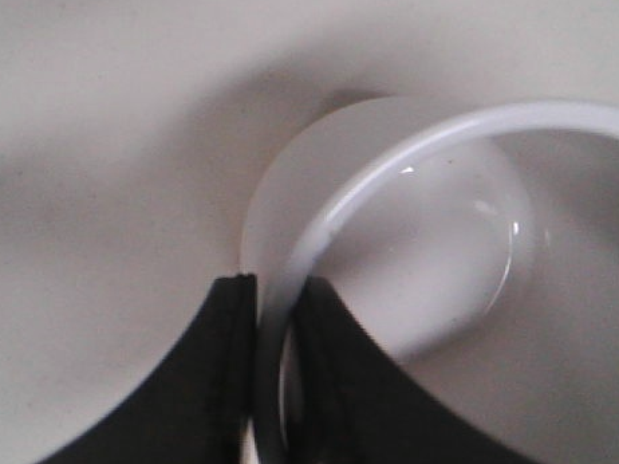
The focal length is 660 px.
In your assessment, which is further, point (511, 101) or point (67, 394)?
point (511, 101)

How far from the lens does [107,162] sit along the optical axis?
0.591 feet

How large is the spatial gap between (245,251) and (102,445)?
124 millimetres

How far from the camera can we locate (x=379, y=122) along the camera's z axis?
0.185 meters

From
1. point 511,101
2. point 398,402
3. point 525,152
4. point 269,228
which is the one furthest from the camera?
point 511,101

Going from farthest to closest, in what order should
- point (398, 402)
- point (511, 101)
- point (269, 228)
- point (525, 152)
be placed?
point (511, 101) → point (269, 228) → point (525, 152) → point (398, 402)

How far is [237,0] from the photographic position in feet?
0.614

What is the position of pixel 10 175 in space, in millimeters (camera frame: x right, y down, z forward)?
(-81, -15, 174)

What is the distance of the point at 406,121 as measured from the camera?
0.597 feet

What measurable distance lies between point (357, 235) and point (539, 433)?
6.8cm

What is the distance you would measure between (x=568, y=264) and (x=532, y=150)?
0.109 ft

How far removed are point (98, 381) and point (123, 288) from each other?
2.6 centimetres

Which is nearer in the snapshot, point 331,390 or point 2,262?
point 331,390

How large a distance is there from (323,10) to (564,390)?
0.400 feet

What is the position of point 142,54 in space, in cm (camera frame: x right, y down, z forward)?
(-4.7, -5.0, 18.1)

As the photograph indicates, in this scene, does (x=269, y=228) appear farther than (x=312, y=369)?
Yes

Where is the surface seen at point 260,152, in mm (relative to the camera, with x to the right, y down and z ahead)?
(-14, -23, 191)

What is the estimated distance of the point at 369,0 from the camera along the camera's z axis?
19.8 cm

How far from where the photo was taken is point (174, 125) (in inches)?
7.26

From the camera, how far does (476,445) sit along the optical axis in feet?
0.237

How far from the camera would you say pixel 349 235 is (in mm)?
194

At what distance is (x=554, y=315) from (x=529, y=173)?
3.7 cm

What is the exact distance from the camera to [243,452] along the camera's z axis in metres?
0.093
